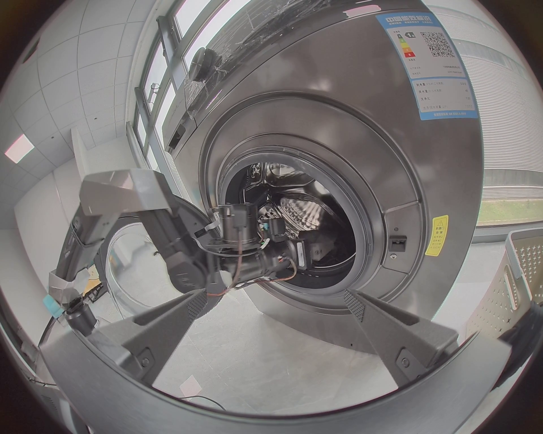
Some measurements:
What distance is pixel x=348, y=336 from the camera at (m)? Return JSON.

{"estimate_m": 0.314}

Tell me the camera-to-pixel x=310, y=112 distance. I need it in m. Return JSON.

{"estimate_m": 0.137}

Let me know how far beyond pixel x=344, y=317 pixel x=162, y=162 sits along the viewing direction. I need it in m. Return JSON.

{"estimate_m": 1.703}

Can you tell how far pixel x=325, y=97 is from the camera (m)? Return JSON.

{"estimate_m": 0.119}

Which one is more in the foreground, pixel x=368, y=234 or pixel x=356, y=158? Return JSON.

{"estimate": "pixel x=356, y=158"}

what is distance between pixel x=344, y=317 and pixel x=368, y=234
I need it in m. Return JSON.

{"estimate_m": 0.244}

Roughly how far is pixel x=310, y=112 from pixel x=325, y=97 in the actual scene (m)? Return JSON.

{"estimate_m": 0.022}

